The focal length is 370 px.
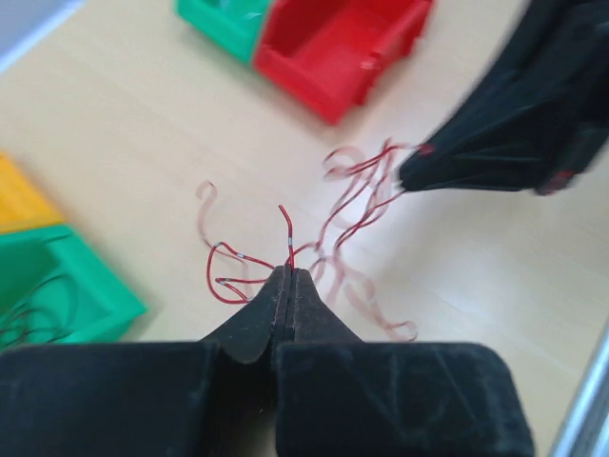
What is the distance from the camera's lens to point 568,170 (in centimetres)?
21.0

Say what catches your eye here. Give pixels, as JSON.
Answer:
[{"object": "cables", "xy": [290, 235]}]

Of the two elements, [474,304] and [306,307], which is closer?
[306,307]

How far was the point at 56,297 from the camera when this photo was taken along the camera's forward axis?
0.354 metres

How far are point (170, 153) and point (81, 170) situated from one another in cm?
9.8

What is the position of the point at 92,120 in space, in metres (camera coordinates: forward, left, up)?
(0.418, 0.243, 0.128)

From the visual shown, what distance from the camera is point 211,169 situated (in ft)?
1.305

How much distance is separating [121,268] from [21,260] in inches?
3.17

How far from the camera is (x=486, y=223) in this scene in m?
0.376

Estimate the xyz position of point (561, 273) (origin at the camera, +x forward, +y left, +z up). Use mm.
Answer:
(359, -248, -39)

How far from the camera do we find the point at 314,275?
0.363 m

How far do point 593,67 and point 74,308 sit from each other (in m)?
0.425

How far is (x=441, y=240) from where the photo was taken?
0.371 metres

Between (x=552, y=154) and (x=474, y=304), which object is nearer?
(x=552, y=154)

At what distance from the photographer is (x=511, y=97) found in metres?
0.195

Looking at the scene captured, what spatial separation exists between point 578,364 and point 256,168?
0.360 metres

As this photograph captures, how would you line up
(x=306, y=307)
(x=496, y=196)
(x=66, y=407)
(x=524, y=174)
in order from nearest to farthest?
(x=66, y=407)
(x=306, y=307)
(x=524, y=174)
(x=496, y=196)

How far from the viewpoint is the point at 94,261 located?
13.15 inches
